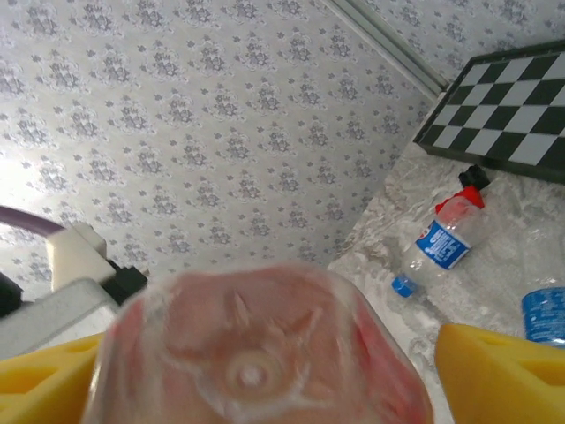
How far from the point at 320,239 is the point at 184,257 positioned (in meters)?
0.305

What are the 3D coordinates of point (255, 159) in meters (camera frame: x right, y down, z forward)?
(-0.058, -0.110, 0.715)

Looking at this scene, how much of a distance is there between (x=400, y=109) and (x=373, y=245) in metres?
0.327

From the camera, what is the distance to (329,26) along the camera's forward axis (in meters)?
0.689

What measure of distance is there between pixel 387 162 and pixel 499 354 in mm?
759

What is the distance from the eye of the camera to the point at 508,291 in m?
0.394

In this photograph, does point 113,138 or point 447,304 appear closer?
point 447,304

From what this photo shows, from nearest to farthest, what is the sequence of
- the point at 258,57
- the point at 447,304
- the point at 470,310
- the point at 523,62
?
the point at 470,310
the point at 447,304
the point at 523,62
the point at 258,57

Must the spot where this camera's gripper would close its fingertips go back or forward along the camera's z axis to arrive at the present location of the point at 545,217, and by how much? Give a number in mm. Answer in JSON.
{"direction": "forward", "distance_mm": 306}

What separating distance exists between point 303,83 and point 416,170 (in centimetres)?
28.5

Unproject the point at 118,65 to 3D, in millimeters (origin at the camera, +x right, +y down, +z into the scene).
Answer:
(-297, -264, 616)

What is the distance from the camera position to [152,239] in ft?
2.296

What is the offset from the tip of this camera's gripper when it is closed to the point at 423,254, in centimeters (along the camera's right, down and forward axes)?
(19.3, 2.3, 38.4)

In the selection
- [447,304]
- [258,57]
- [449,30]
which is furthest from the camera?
[258,57]

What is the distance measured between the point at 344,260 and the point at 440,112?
331 mm

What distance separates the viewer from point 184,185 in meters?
0.692

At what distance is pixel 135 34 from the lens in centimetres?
61.0

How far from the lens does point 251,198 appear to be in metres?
0.732

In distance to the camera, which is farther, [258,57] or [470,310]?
[258,57]

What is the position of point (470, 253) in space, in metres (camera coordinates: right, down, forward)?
(0.251, 0.055, 0.462)

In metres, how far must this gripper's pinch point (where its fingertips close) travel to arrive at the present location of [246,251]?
0.669

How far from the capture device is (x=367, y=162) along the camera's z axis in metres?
0.779

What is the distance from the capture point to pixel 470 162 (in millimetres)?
533

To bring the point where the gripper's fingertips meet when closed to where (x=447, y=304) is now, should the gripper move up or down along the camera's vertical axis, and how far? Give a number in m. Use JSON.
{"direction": "down", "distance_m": 0.086}

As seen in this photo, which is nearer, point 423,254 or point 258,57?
point 423,254

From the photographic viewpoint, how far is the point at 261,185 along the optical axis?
0.731 metres

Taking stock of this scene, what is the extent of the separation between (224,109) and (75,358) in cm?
65.2
